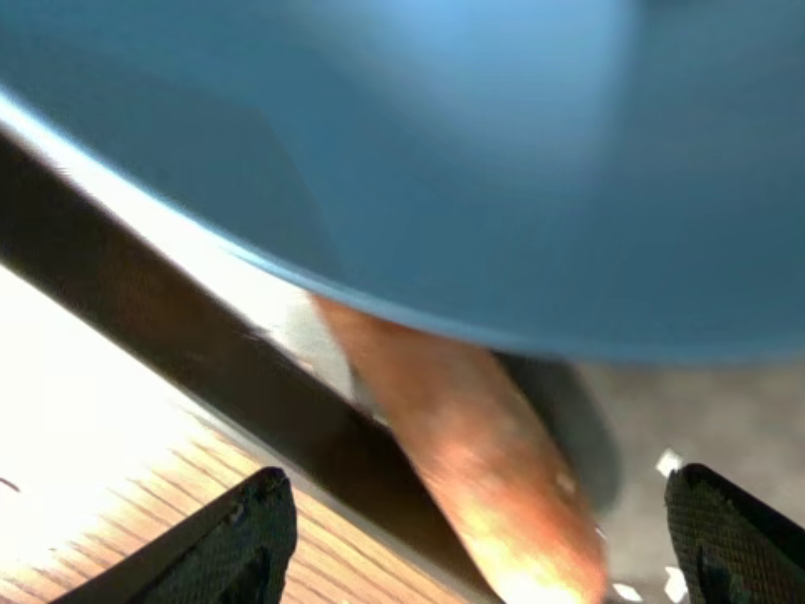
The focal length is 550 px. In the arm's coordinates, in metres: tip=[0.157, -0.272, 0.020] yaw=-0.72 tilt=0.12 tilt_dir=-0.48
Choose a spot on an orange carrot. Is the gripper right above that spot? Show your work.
Orange carrot: at (483, 453)
Where the gripper would land: (468, 473)
Gap right in the picture ≈ 0.003 m
Gap up in the picture ≈ 0.004 m
Picture right, in the arm's axes = (cos(yaw), sin(yaw)) = (cos(-0.72), sin(-0.72)) = (0.752, -0.659)
Picture up, in the arm's axes = (-sin(yaw), cos(yaw)) = (0.659, 0.752)
Move = gap right × picture right + gap up × picture up = 0.003 × (0.752, -0.659) + 0.004 × (0.659, 0.752) = (0.005, 0.001) m
Goal = tip + move = (0.157, -0.272) + (0.005, 0.001) = (0.162, -0.271) m
Length of the move = √(0.005² + 0.001²) = 0.005 m
Lined up (within 0.02 m)? 0.005 < 0.02, so yes
